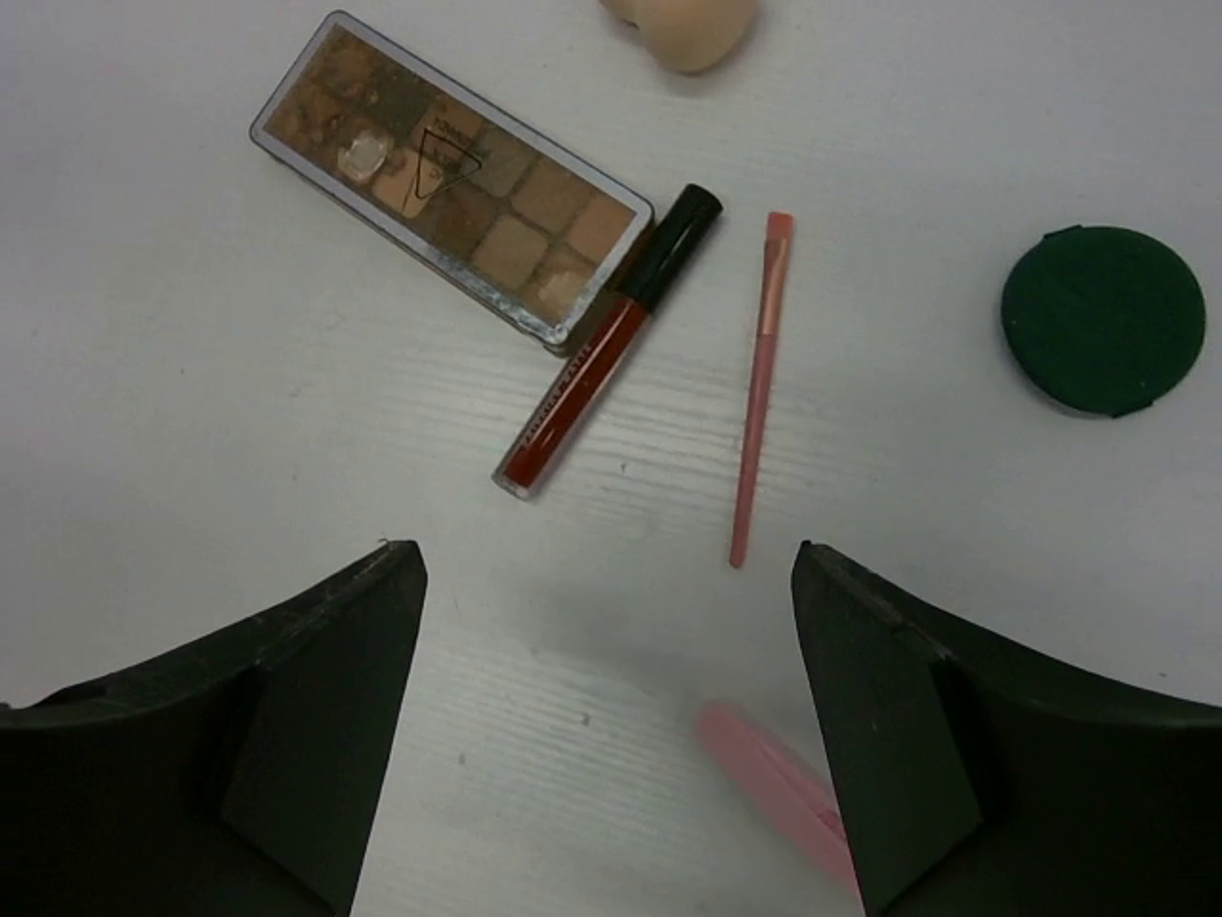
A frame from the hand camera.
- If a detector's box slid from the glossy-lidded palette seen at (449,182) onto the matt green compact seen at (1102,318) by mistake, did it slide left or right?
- Right.
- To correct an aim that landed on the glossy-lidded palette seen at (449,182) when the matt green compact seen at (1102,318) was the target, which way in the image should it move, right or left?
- Right.
